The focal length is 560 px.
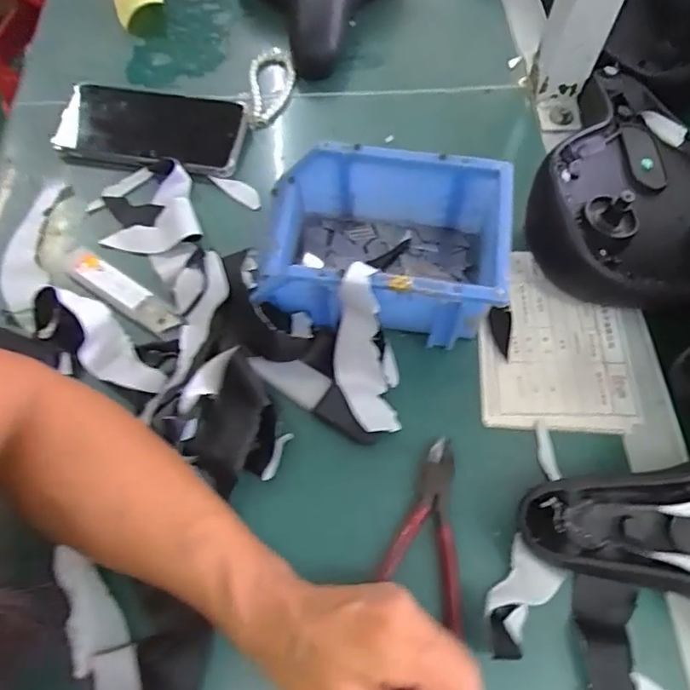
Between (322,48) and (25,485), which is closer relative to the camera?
(25,485)

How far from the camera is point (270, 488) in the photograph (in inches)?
14.50

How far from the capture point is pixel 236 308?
410mm

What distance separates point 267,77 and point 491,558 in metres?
0.489

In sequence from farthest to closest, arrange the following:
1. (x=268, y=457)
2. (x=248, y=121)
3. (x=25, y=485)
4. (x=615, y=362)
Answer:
1. (x=248, y=121)
2. (x=615, y=362)
3. (x=268, y=457)
4. (x=25, y=485)

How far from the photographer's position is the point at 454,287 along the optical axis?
350 millimetres

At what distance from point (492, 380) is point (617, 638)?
17.5 centimetres

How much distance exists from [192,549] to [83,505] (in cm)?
6.8

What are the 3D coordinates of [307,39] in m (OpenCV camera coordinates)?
(-0.037, -0.294, 0.535)

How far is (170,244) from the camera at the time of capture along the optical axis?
0.457 m

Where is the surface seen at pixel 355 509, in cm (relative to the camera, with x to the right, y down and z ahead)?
(0.7, 10.7, 36.0)

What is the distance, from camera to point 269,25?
0.588 metres

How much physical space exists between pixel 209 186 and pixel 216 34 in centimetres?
21.6

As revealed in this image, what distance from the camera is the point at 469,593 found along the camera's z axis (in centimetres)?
34.5

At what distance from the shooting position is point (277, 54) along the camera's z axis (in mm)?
566

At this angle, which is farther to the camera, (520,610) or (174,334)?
(174,334)

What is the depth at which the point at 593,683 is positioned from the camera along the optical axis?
31.2 cm

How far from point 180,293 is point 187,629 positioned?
0.749 ft

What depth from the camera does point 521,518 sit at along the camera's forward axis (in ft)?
1.072

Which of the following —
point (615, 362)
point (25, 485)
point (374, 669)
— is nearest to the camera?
point (374, 669)

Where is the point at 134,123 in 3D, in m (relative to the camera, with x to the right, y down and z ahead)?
(-0.197, -0.206, 0.519)

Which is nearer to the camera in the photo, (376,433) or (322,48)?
(376,433)

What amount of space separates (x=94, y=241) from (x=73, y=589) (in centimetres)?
27.1
